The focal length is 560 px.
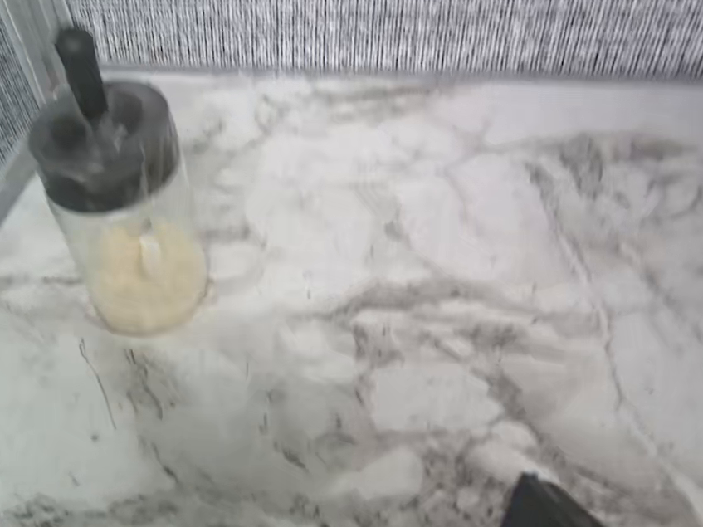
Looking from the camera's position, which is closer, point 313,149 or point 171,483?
point 171,483

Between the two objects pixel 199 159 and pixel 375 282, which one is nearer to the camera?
pixel 375 282

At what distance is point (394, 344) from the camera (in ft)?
0.949

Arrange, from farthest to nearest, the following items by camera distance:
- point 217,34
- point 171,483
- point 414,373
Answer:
point 217,34 → point 414,373 → point 171,483

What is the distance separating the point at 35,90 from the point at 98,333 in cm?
25.7

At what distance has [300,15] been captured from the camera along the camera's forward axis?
43.7 centimetres

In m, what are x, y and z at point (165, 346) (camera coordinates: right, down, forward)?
(-0.095, 0.040, 0.277)

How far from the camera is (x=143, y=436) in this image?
248 mm

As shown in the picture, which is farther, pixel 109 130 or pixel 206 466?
pixel 206 466

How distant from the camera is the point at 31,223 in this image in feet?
1.057

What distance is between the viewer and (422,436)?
264 mm

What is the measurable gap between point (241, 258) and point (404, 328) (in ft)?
0.311

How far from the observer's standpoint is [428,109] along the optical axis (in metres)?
0.405

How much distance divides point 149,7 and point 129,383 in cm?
31.2

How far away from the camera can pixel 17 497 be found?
0.741 feet

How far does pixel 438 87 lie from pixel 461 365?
214 mm

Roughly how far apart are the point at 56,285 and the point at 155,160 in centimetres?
12.8

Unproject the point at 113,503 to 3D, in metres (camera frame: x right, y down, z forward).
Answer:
(-0.101, 0.094, 0.231)

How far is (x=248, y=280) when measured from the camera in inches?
12.00

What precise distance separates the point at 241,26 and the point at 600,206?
0.947 ft

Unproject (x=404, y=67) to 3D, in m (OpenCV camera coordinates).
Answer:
(0.040, -0.148, 0.449)

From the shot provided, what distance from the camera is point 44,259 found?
0.998 ft

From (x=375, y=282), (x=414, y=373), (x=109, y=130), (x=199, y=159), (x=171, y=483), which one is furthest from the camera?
(x=199, y=159)
